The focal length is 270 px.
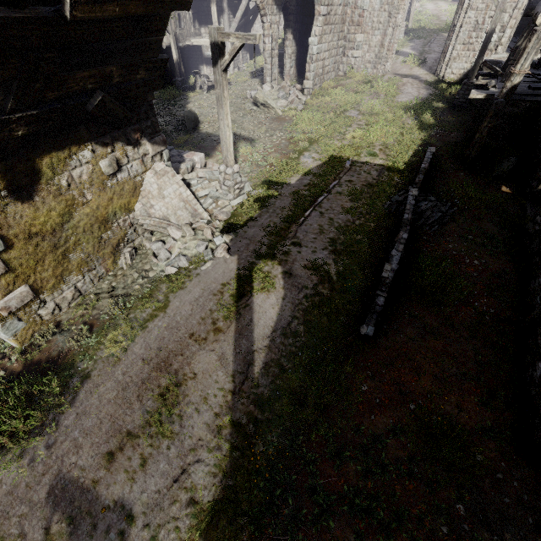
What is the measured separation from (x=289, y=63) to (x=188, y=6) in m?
17.1

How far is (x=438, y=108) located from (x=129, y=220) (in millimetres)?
16511

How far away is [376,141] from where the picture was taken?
40.6 ft

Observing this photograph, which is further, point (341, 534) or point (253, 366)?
point (253, 366)

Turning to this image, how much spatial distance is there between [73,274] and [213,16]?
25.6 m

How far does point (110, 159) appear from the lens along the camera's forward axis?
266 inches

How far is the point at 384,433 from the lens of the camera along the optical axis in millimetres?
4848

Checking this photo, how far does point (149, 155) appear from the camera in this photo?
789 cm

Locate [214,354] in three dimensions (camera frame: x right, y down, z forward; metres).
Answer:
(-1.21, 1.81, 5.83)

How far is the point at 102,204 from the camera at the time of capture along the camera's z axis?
700cm

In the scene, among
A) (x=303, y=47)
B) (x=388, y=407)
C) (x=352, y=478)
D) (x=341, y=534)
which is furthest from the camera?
(x=303, y=47)

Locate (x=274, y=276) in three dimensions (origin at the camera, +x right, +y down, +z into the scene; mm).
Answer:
(102, 171, 7277)

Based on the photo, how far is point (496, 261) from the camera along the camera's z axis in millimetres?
7488

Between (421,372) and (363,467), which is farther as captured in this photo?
(421,372)

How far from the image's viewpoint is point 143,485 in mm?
4352

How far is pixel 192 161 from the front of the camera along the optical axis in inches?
405

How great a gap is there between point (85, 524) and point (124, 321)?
366 centimetres

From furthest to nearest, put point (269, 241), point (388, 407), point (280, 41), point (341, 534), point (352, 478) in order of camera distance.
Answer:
point (280, 41) > point (269, 241) > point (388, 407) > point (352, 478) > point (341, 534)

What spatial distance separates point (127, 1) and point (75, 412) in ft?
24.0

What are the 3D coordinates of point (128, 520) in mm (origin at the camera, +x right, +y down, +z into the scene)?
(-2143, 3759, 4070)

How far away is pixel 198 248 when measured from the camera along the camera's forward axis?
7949 millimetres

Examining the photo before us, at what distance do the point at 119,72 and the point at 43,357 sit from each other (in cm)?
644

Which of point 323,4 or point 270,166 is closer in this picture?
point 270,166
